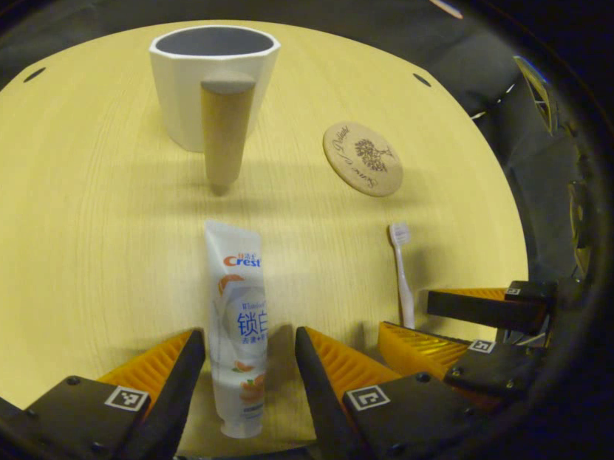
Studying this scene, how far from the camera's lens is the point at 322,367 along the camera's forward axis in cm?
9.6

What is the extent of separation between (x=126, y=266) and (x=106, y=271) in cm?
1.7

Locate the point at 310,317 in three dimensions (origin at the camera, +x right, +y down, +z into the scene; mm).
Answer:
(5, 72, 162)

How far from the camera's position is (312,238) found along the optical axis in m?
0.181

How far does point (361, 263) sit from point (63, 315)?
0.246m

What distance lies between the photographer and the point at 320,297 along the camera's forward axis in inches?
6.66

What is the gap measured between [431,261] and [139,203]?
27.4cm

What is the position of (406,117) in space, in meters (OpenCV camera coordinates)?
(0.155, -0.181, 0.284)

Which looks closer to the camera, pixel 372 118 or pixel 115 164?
pixel 115 164

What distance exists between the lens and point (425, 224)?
23.3 centimetres

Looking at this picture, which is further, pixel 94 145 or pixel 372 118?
pixel 372 118

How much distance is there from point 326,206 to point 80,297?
8.31 inches

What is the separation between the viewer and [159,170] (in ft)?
0.496

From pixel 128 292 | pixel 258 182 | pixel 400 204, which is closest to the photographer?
pixel 128 292

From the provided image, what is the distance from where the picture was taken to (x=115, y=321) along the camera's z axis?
110mm

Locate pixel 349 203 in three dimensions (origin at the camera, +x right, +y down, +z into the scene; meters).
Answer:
(0.037, -0.026, 0.203)

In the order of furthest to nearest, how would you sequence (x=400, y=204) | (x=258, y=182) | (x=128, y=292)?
(x=400, y=204) > (x=258, y=182) > (x=128, y=292)

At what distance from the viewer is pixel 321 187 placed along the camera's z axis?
19.7 cm

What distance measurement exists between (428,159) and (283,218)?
229mm

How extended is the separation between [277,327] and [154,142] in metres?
0.194

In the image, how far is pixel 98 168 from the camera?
134mm

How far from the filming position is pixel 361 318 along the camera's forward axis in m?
0.178

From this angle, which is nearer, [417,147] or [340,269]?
[340,269]
